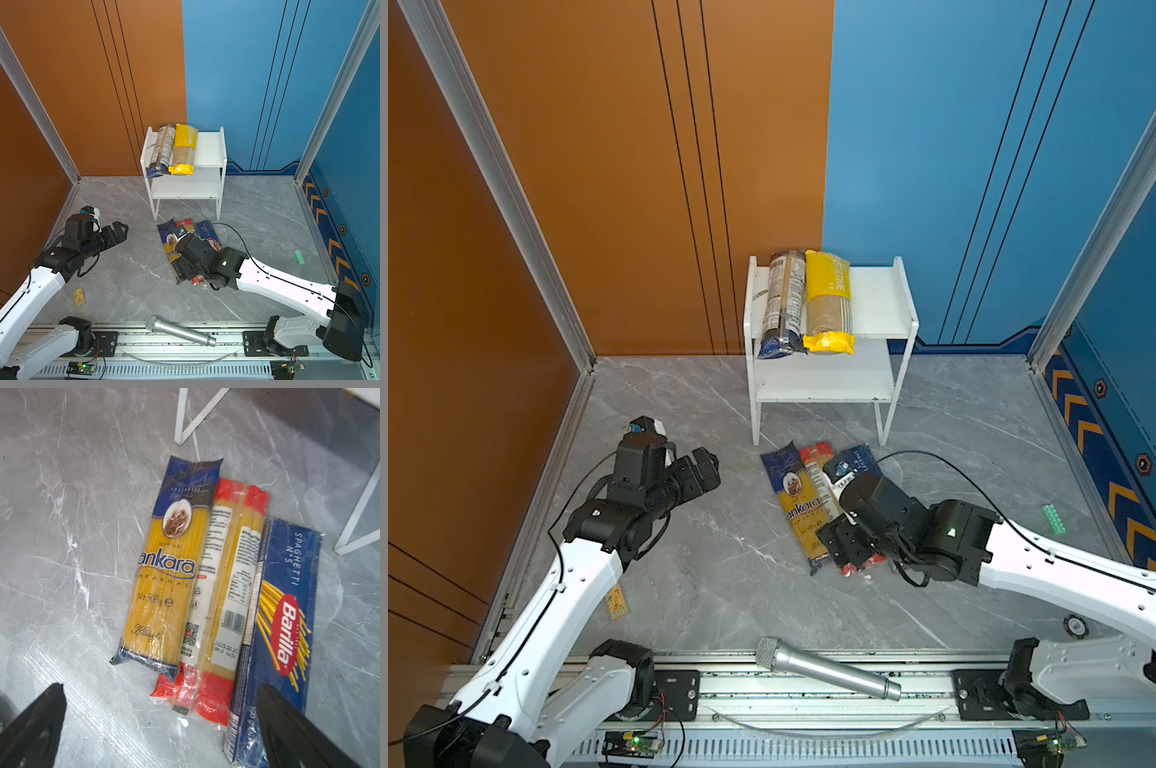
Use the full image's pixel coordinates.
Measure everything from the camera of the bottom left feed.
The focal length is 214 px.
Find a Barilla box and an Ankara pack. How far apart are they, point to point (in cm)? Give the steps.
Barilla box: at (288, 602), depth: about 24.3 cm
Ankara pack: at (166, 572), depth: about 25.0 cm
Offset across the image: about 14.3 cm
Depth offset = 25.0 - 24.3 = 0.7 cm
Distance = sqrt(offset across the image^2 + depth offset^2) = sqrt(14.3^2 + 0.7^2) = 14.3 cm
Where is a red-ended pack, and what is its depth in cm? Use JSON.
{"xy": [228, 572], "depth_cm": 26.1}
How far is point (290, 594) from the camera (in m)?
0.246
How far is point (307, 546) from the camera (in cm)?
26.9
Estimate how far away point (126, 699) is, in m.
0.248
